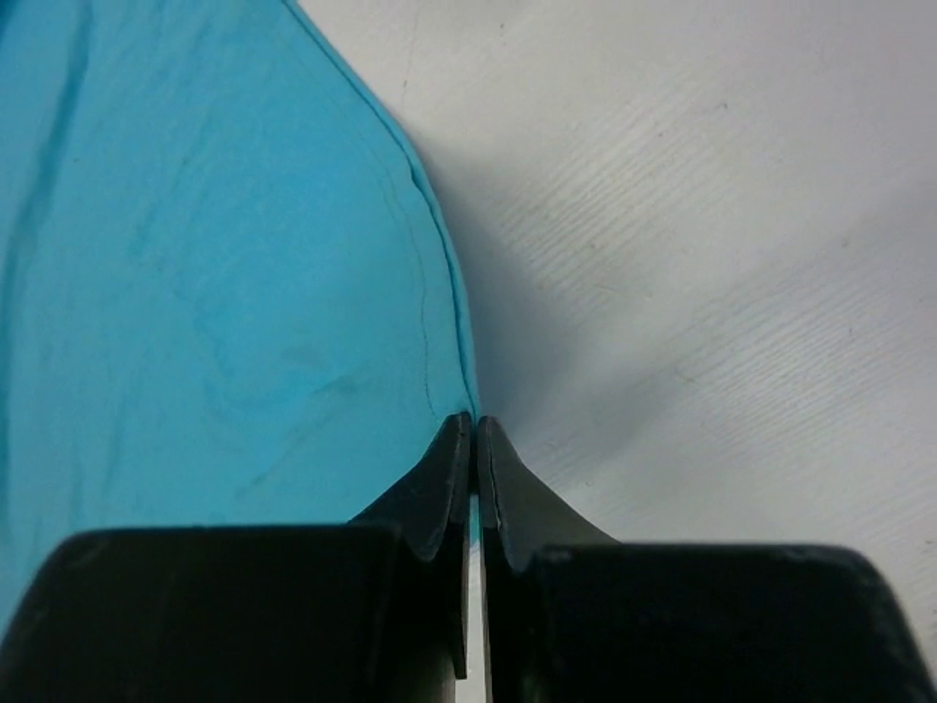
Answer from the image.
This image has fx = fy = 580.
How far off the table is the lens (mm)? It's 254 mm up.
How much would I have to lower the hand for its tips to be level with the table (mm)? The tips are 114 mm up.
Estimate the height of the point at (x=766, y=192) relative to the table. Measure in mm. It's 0 mm up.
